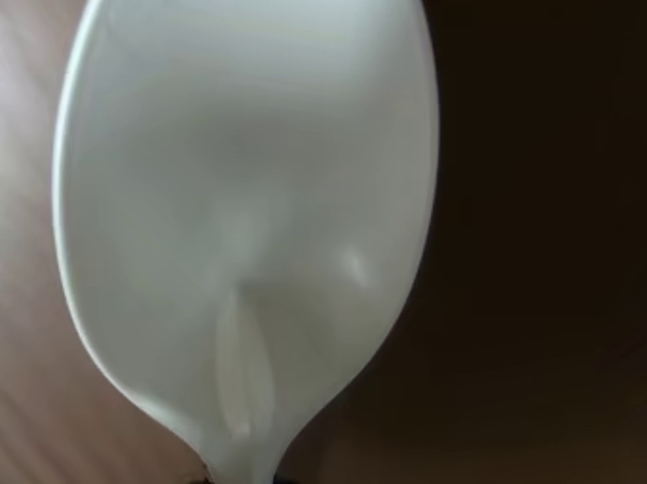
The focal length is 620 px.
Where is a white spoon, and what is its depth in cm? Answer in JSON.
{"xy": [243, 160], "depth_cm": 8.8}
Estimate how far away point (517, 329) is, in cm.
11.2
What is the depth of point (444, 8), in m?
0.079
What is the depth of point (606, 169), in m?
0.094
